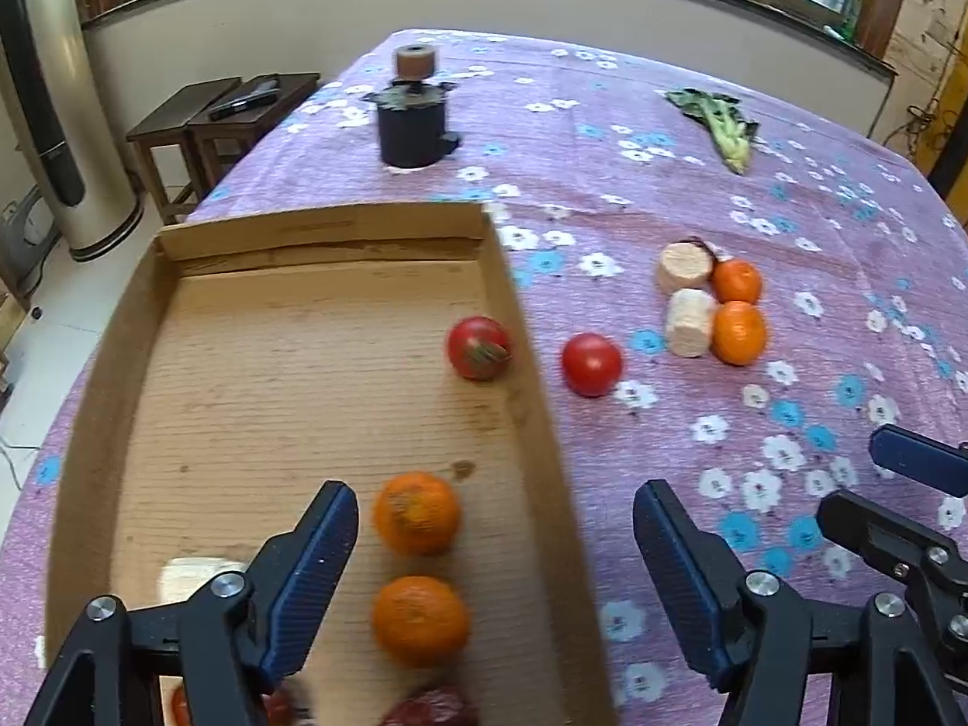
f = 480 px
Cutting a taut straight cable from the camera to each object, which object, the red tomato at pixel (590, 363) or the pale chunk, gets the longer cable?
Answer:
the red tomato
If the camera panned left, would the pale chunk's distance from the centre of the view grow?
Answer:
no
Which way would a fan aimed from the pale chunk at the red tomato at pixel (590, 363) push the air, right or left as seen by the camera?
Answer:
right
To push the shallow cardboard tray at pixel (131, 336) off the farther of the photo's left and right edges, which side of it do I poke, left or right?
Answer:
left
Which direction, left or right, would the wooden knob need to go to end up on the other side of the red tomato at pixel (590, 363) as seen by the camera?
Answer:
right
After spinning the image a half circle, would the shallow cardboard tray at pixel (131, 336) lie left or right of centre?
Answer:
right
